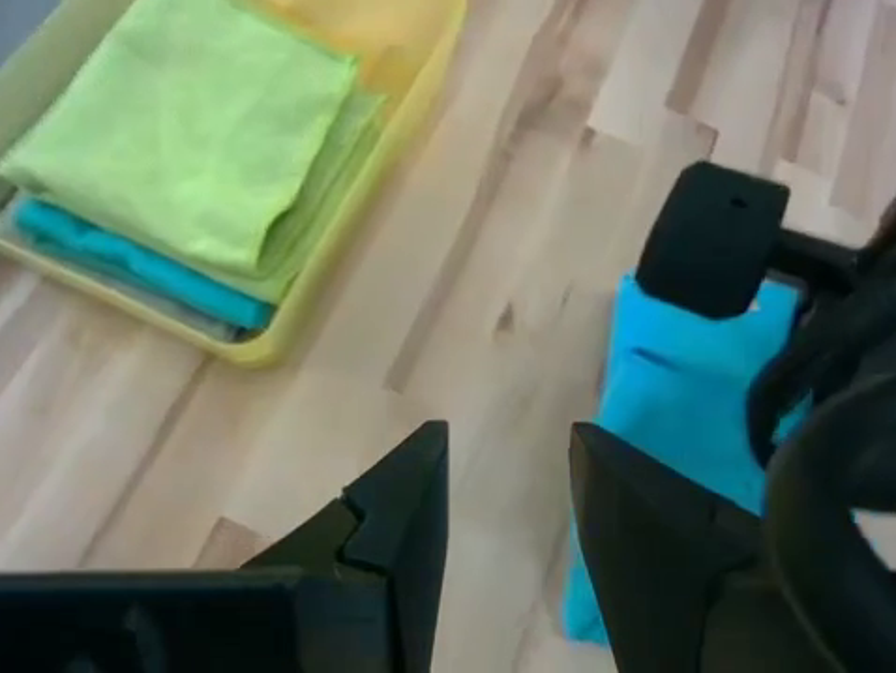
### If this photo were mirrored left to right, would the part of the lime green towel at (188, 128) end up on the right half?
(A) yes (B) no
A

### Is the right half of the image free of the part of the lime green towel at (188, 128)?
(A) no (B) yes
B

